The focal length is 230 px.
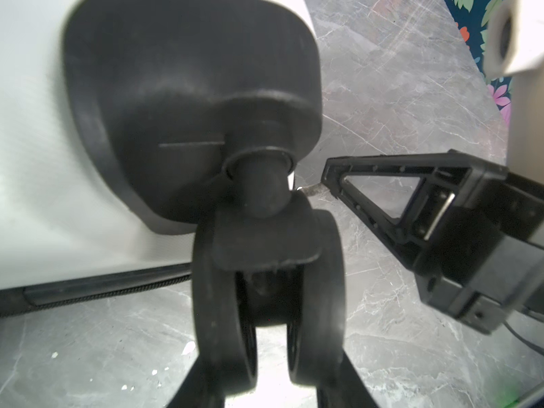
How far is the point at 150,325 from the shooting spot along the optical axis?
236 mm

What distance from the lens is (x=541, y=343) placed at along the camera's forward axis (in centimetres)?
32.8

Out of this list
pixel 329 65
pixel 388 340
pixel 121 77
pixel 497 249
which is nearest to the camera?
pixel 121 77

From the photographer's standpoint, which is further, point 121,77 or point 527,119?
point 527,119

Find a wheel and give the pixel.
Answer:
(268,282)

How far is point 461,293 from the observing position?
10.5cm

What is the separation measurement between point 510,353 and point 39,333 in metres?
0.569

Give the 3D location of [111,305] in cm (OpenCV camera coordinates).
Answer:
(-16.5, 9.7, 23.4)

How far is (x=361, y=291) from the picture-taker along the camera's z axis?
293 millimetres

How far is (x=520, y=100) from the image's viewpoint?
11.9cm

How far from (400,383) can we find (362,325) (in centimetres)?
7.6

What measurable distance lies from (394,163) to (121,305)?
0.276 metres

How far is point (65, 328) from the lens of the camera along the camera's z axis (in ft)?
0.728

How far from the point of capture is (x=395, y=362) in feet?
0.914

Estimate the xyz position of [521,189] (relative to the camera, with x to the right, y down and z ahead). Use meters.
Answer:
(0.114, -0.006, 0.103)

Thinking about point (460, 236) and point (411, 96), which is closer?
point (460, 236)

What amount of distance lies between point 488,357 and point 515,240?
342 mm

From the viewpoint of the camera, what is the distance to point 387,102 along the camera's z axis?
38.8 centimetres
